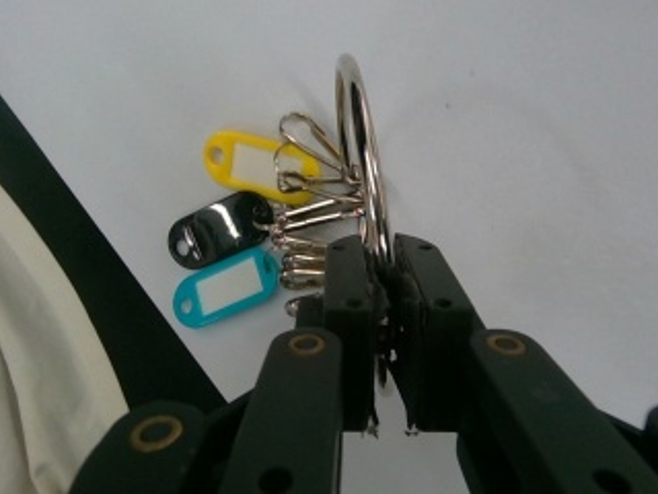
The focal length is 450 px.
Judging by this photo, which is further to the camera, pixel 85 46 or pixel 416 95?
pixel 85 46

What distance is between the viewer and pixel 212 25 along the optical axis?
0.177m

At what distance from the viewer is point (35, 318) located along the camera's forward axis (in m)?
0.275

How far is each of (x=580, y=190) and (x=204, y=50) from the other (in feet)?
0.495

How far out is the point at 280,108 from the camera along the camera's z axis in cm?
17.3

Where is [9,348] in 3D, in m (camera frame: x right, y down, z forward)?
(-0.188, 0.060, 0.266)

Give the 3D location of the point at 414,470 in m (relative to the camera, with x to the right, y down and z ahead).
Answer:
(0.034, 0.088, 0.175)

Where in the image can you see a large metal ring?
(364, 155)

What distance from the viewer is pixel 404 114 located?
0.163 meters

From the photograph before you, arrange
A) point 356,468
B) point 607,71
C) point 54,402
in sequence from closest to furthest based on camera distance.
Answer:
point 607,71 < point 356,468 < point 54,402

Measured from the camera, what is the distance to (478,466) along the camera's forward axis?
0.068m

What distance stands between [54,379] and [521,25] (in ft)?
0.996

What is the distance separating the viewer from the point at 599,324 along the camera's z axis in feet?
0.505

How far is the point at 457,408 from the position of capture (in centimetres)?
7.9

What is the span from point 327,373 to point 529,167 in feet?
0.405

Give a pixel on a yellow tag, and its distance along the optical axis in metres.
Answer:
(247, 167), 0.175 metres

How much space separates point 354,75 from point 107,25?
0.110m

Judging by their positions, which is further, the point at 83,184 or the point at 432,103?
the point at 83,184

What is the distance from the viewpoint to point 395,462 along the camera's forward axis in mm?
176

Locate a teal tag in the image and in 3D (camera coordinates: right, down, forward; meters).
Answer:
[225,289], at (-0.041, 0.017, 0.179)

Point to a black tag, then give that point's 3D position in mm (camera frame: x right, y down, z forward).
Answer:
(216, 231), at (-44, -6, 178)
